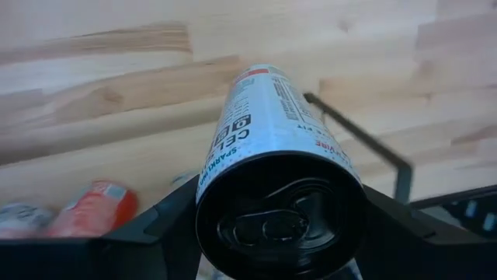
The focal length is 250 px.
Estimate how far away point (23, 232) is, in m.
0.237
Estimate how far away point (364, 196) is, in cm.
7.5
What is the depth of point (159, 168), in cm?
27.7
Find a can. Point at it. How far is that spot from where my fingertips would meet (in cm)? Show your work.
Where the fingertips would meet: pixel (274, 186), depth ≈ 11.0 cm
Can: pixel (280, 221), depth ≈ 7.7 cm
Forward = object depth - fingertip depth = 7.7 - 11.0 = -3.3 cm
Right of the fingertips ≈ -0.1 cm
Down from the fingertips ≈ 0.5 cm
Distance = √(forward² + right² + down²) = √((-3.3)² + (-0.1)² + 0.5²) = 3.3 cm
